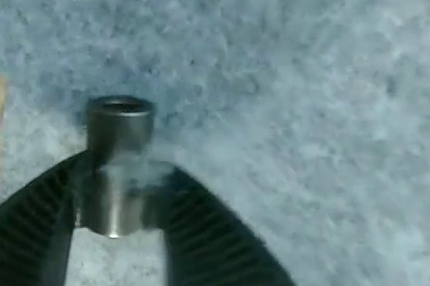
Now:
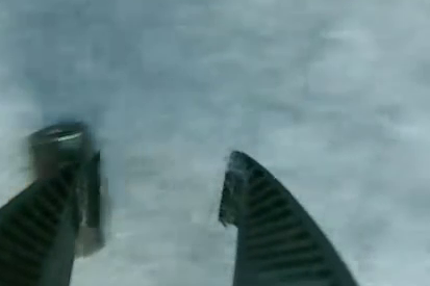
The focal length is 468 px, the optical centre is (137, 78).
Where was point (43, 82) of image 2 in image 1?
[133, 17]
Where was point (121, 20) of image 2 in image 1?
out of view
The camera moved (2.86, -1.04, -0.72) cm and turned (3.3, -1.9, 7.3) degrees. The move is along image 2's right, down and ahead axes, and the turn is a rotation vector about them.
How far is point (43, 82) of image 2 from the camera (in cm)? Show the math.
In image 1: (133, 17)
Lens distortion: small
Corrected for the turn = (133, 17) rotated by (-3.3, 1.9, -7.3) degrees = (142, 44)
Parallax in x = 142 - 43 = 99 px
Pixels from centre = 142 - 137 = 5 px
Depth = (focal length * move right - pixels from centre * move ahead) / parallax = (468 * 2.86 - 5 * (-0.72)) / 99 = (1338.48 - (-3.6)) / 99 = 1342.08 / 99 = 13.6 cm
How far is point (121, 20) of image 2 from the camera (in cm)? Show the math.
In image 1: out of view, so can't triangulate
Depth ~ 12.8 cm
